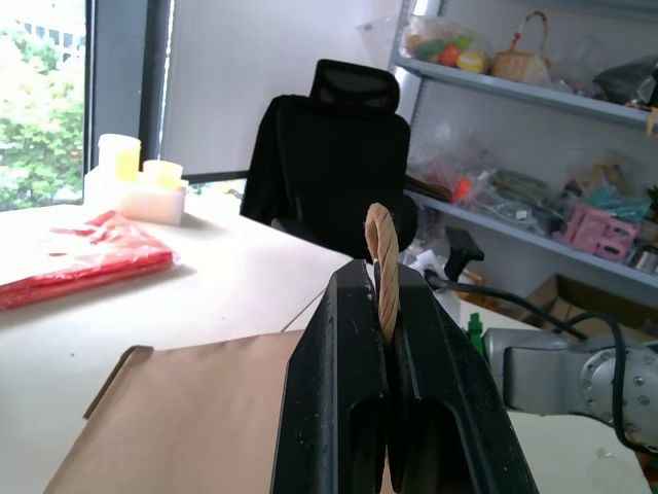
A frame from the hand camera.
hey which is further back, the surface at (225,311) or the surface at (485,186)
The surface at (485,186).

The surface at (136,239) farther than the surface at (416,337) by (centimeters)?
~47.5 cm.

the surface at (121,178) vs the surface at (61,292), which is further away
The surface at (121,178).

